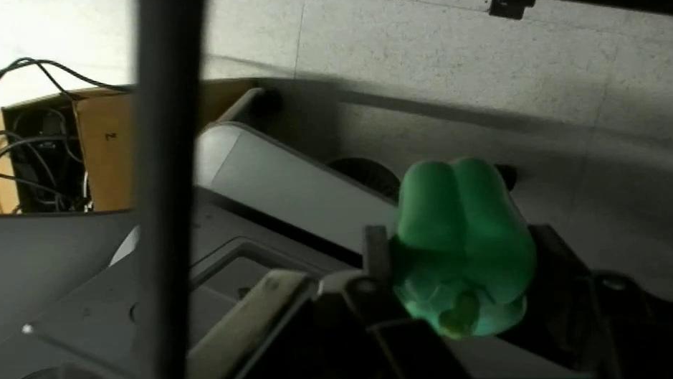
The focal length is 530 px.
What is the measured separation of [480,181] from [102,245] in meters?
0.338

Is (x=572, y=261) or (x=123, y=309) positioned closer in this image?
(x=572, y=261)

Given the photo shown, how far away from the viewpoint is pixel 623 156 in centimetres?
103.1

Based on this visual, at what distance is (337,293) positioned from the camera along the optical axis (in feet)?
0.423

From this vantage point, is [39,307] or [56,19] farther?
[56,19]

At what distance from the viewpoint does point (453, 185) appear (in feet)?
0.546

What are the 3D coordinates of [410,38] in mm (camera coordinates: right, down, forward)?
(148, -301, 1052)

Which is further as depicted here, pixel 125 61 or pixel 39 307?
pixel 125 61

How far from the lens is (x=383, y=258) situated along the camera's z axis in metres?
0.142

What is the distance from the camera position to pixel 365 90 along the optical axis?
1092mm

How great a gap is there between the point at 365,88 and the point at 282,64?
182 mm

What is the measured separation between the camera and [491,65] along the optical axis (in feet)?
3.398

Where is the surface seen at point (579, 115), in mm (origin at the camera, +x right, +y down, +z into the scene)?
(487, -148, 1029)

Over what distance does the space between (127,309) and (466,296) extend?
303mm

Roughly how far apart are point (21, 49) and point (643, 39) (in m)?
1.276

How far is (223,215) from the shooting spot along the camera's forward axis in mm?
530

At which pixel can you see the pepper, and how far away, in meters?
(463,234), 0.148 meters

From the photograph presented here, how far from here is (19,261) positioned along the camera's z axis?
14.81 inches
